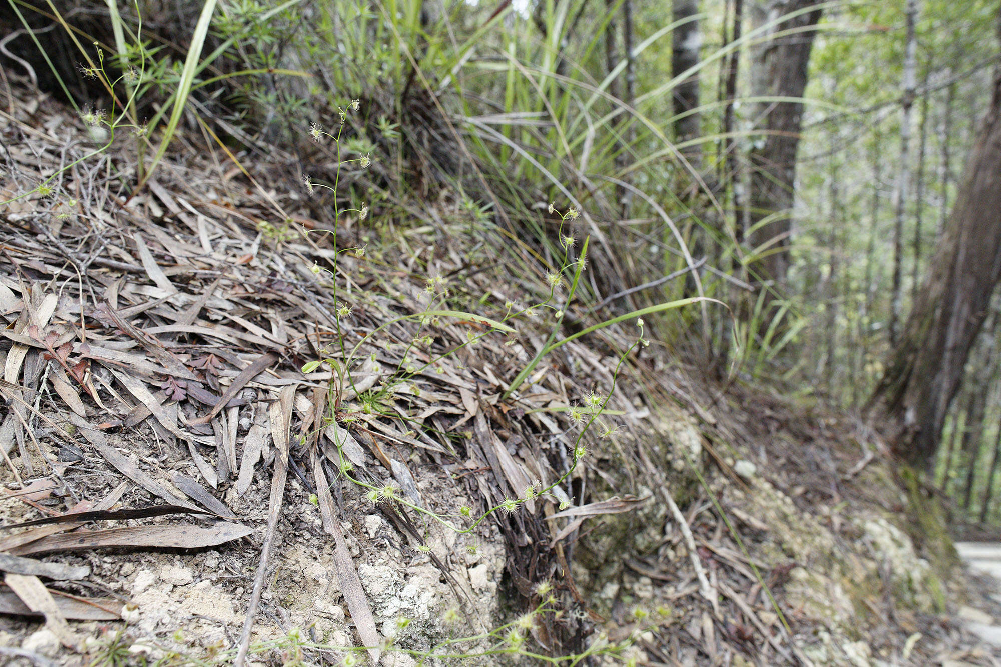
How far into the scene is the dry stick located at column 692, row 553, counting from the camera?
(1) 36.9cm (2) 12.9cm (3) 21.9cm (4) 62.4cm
4
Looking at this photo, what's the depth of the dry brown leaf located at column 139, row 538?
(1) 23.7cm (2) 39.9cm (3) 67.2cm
2
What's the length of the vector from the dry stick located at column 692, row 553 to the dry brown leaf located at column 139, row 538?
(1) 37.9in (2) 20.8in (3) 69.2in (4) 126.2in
2
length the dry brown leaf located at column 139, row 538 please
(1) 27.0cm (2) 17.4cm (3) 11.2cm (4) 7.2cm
2
